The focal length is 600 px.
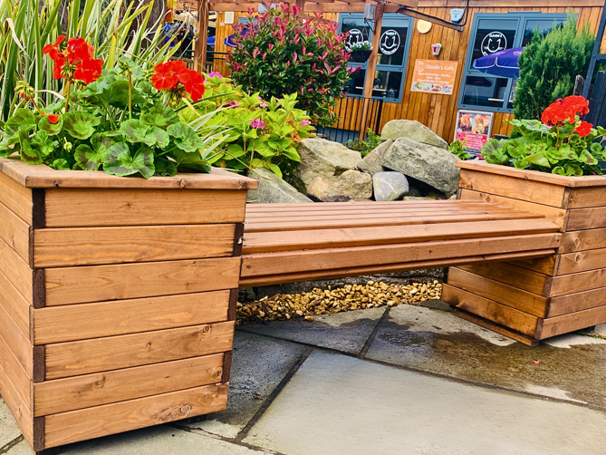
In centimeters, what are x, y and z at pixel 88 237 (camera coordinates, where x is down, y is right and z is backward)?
(3, -58, -165)

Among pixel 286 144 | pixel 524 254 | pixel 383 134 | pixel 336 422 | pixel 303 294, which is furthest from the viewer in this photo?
pixel 383 134

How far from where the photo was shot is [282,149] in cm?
423

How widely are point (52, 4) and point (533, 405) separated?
246cm

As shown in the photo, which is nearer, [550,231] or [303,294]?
[550,231]

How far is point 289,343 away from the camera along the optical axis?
9.37ft

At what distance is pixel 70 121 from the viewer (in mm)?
1755

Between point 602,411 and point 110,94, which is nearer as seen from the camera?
point 110,94

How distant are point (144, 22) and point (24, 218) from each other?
1.26 meters

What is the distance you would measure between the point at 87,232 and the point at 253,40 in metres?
4.57

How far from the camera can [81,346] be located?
67.8 inches

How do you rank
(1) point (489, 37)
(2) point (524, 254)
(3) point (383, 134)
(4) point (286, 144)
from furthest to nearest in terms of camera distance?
(1) point (489, 37), (3) point (383, 134), (4) point (286, 144), (2) point (524, 254)

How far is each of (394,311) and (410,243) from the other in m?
1.14

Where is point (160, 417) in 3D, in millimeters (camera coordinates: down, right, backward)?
(607, -454, -1932)

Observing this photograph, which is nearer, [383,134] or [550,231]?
[550,231]

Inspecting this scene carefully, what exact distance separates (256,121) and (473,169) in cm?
144

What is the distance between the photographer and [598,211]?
3.11m

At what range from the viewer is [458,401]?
7.86 ft

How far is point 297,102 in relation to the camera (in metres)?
5.64

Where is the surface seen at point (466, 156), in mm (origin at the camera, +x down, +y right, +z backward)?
(-756, 1744, -6376)

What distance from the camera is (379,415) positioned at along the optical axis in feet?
7.31

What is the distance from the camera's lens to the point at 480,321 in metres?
3.40

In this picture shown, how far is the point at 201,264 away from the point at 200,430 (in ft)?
1.93
